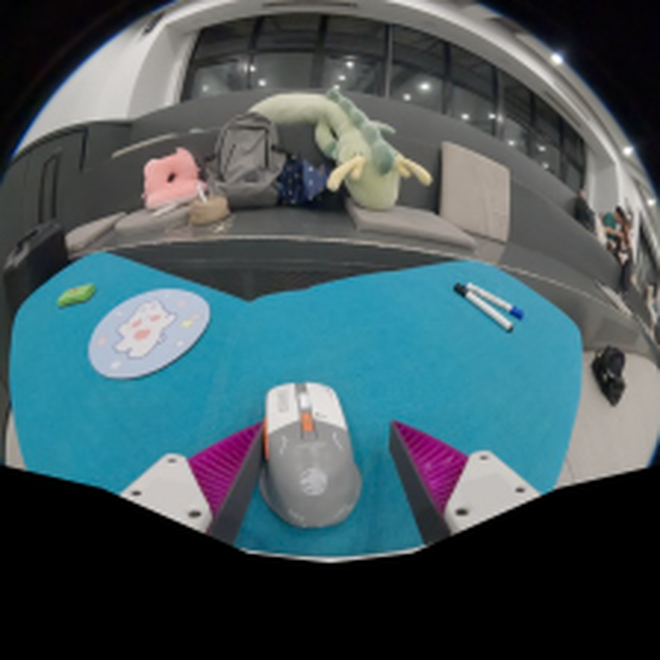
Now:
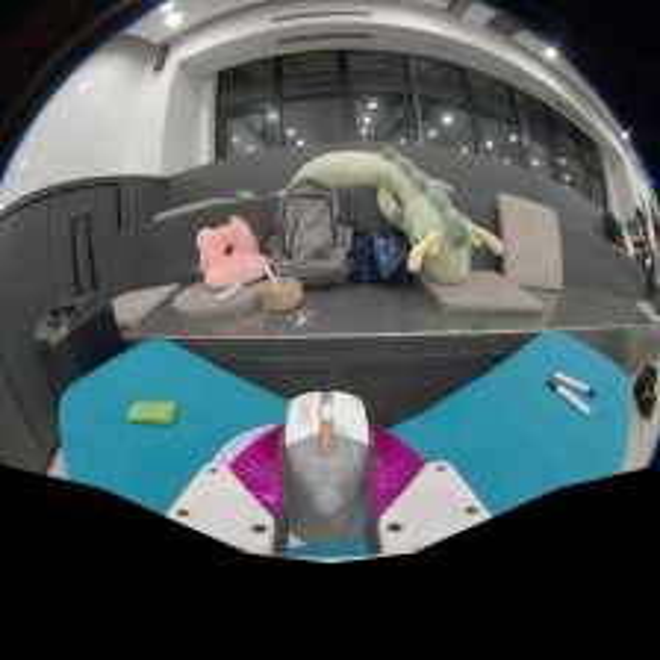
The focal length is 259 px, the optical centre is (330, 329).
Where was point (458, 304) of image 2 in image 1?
[375, 223]
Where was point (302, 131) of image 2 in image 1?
[268, 79]
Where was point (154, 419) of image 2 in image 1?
[74, 299]
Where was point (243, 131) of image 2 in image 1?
[213, 79]
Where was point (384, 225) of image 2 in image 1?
[319, 156]
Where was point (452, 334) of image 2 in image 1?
[360, 243]
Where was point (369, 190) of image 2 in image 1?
[309, 125]
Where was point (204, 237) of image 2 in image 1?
[151, 166]
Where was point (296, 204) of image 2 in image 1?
[235, 134]
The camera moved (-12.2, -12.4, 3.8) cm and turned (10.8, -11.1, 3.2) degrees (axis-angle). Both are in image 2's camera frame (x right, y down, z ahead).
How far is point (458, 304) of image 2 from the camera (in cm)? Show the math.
Same point in image 1: (375, 223)
Lens distortion: too large to triangulate
Depth ~ 72.4 cm
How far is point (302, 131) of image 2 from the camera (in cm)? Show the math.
Same point in image 1: (268, 79)
Lens distortion: too large to triangulate
Depth ~ 201.0 cm
